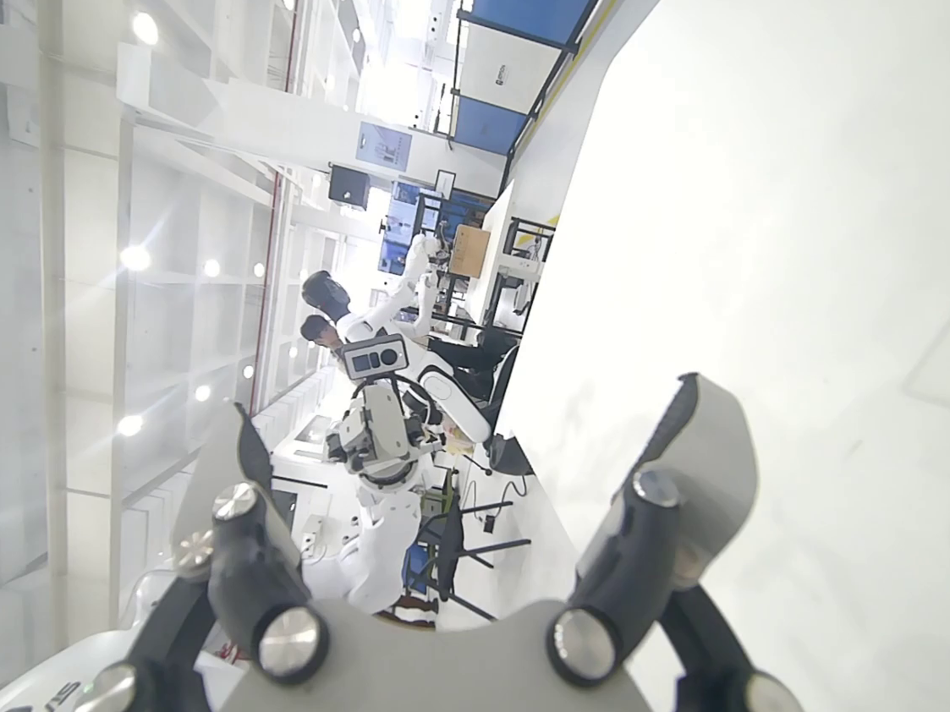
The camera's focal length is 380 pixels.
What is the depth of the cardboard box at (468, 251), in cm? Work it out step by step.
True size ~ 22.7 cm
Edges: (464, 275), (474, 227)
Size in the image = sqrt((474 - 464)**2 + (275 - 227)**2) = 49 px
Depth = focal length * true size / size in the image = 380 * 22.7 / 49 = 176.0 cm
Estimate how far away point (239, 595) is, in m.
0.065
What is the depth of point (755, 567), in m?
0.187
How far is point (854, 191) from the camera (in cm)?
18.2
